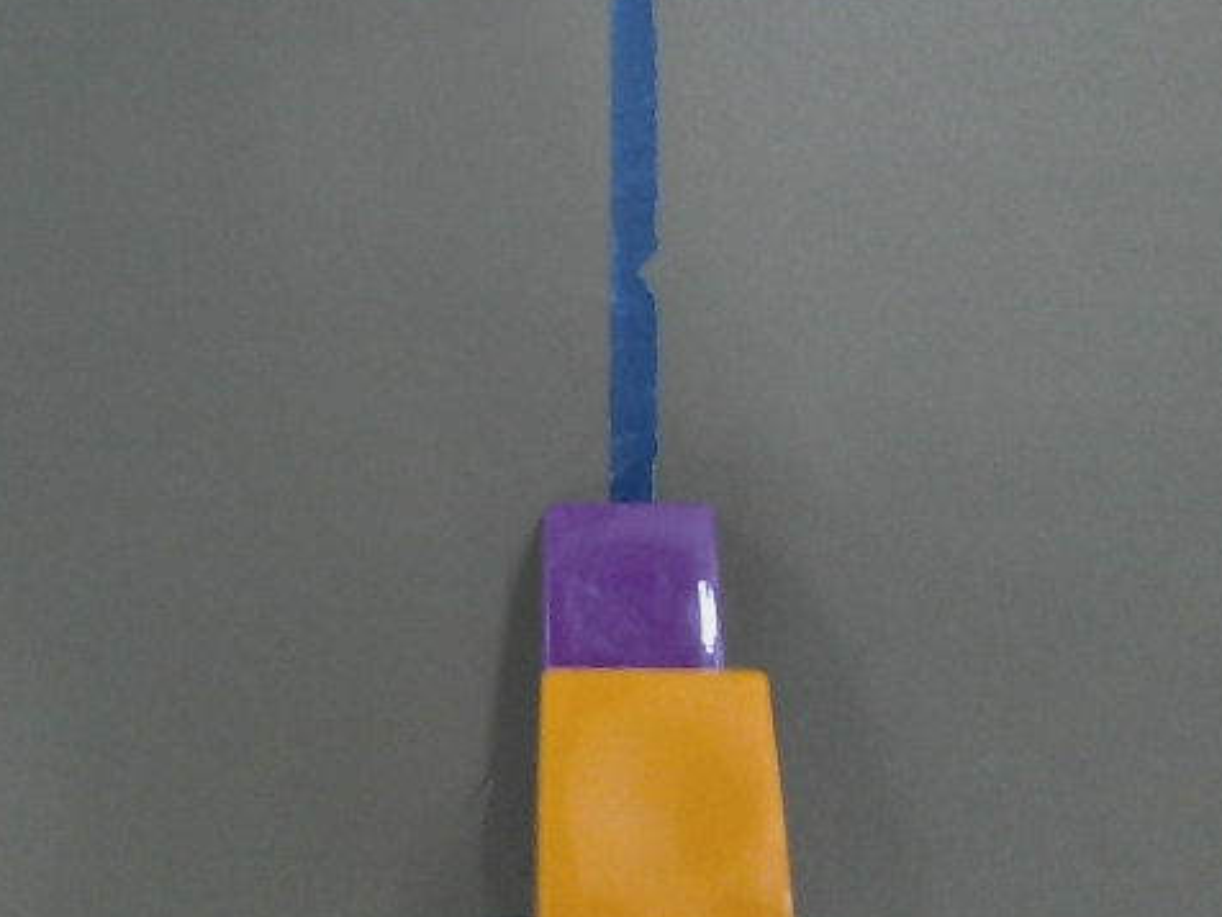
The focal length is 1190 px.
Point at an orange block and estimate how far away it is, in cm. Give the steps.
Pixel: (661, 866)
Edges: (540, 818), (781, 818)
Span in the image = 781 - 540 = 241 px
Actual span ~ 3.4 cm
Depth = focal length * actual span / span in the image = 1190 * 3.4 / 241 = 16.8 cm
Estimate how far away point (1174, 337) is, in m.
0.24
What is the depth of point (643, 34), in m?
0.25
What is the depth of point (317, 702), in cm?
23.3
